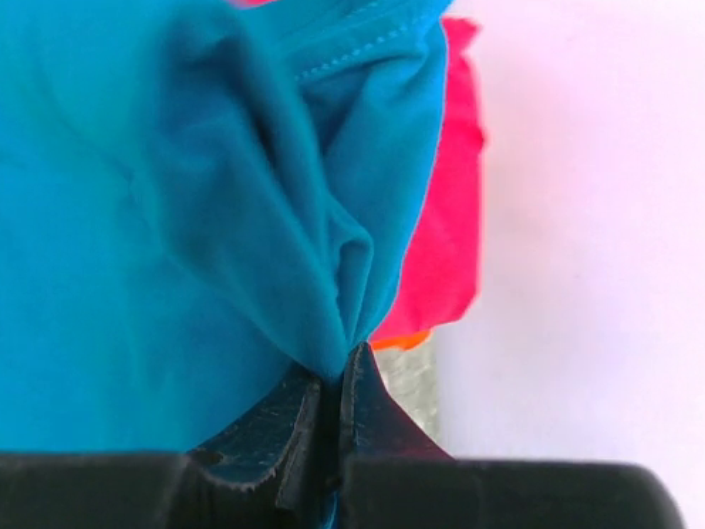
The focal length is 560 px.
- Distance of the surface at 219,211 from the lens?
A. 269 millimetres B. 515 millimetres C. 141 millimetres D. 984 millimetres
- C.
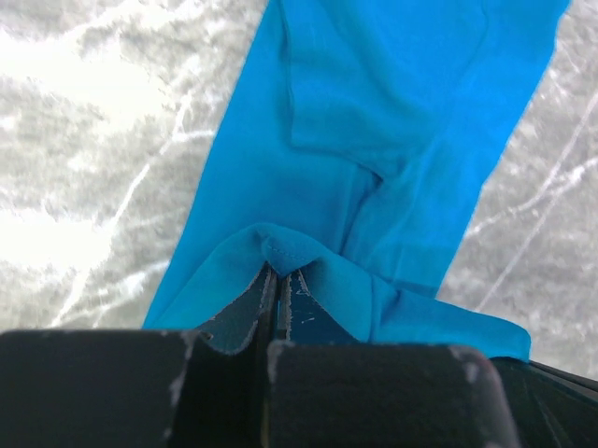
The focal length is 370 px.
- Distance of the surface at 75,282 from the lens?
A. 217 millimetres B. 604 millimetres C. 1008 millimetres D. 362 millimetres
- A.
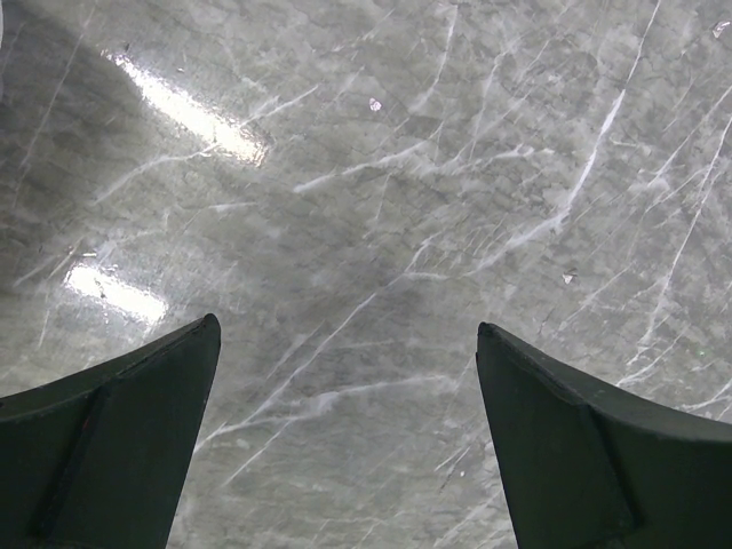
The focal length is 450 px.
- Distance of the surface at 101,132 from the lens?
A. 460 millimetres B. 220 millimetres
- B.
